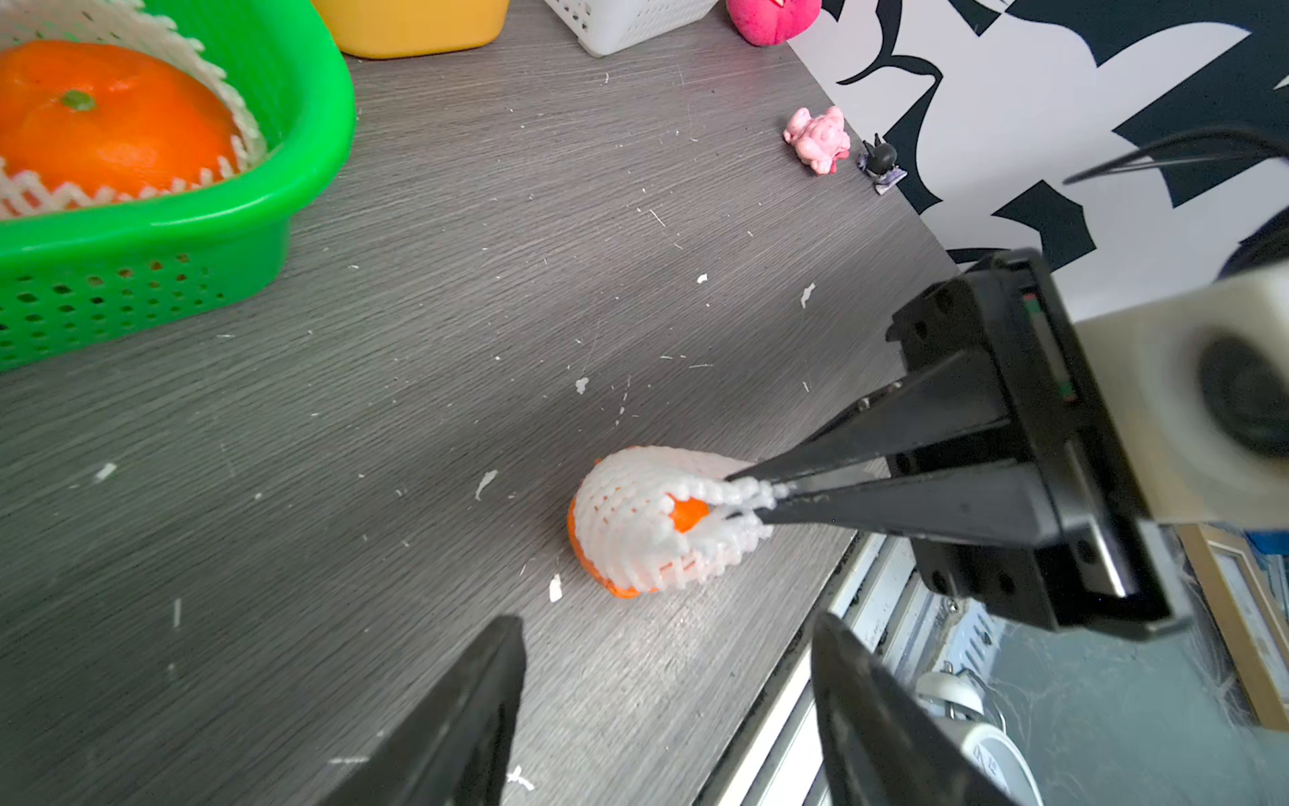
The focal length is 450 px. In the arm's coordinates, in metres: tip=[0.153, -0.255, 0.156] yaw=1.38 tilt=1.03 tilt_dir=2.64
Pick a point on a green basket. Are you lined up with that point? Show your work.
Green basket: at (150, 258)
Where the gripper would land if lowered vertically: (521, 643)
Offset right in the picture ≈ -0.132 m
Offset up in the picture ≈ 0.090 m
Picture right, in the arm's axes = (cos(yaw), sin(yaw)) = (cos(1.38), sin(1.38)) = (0.190, 0.982)
Picture up, in the arm's axes = (-sin(yaw), cos(yaw)) = (-0.982, 0.190)
Move = offset right × picture right + offset up × picture up = -0.132 × (0.190, 0.982) + 0.090 × (-0.982, 0.190) = (-0.113, -0.113) m
Goal = tip + move = (0.153, -0.255) + (-0.113, -0.113) = (0.040, -0.368) m
Distance to move = √((-0.113)² + (-0.113)²) = 0.160 m
Lined up (within 0.02 m)? 0.160 ≥ 0.02, so no
